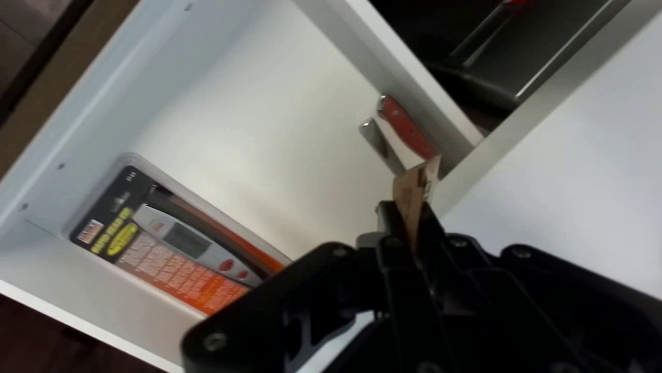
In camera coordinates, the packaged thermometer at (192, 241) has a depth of 40.4 centimetres.
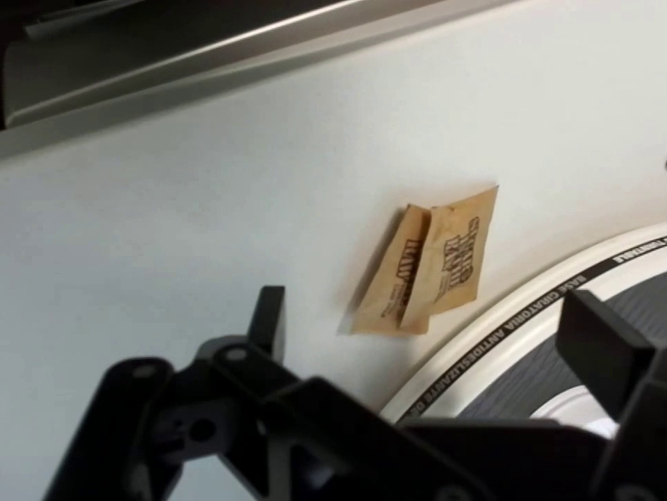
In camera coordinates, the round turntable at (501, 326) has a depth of 24.8 centimetres.
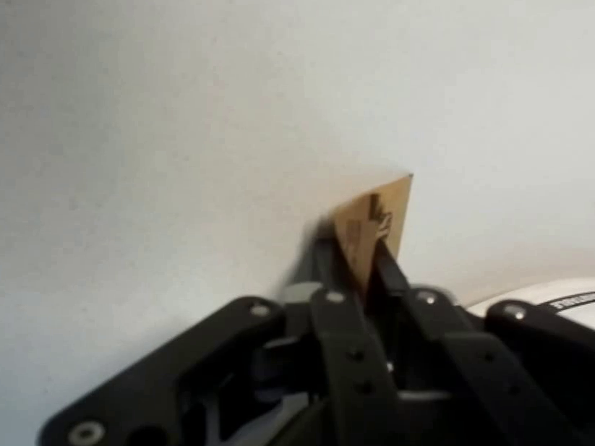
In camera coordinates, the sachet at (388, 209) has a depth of 17.1 centimetres.
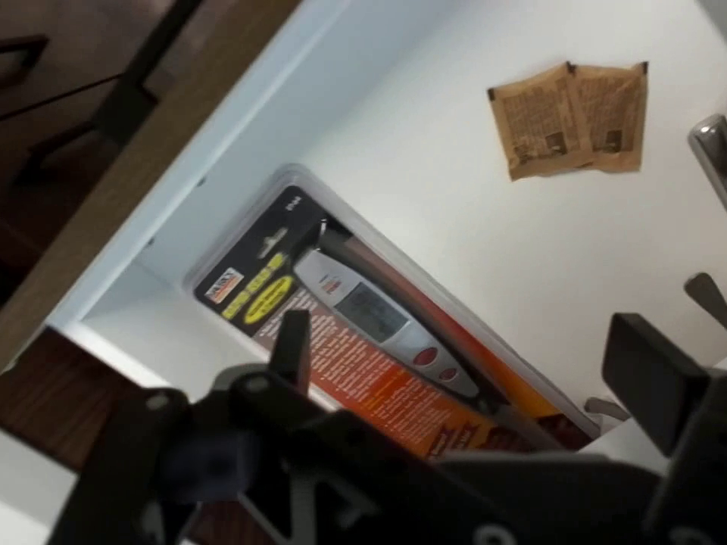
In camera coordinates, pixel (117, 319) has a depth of 32.2 centimetres.
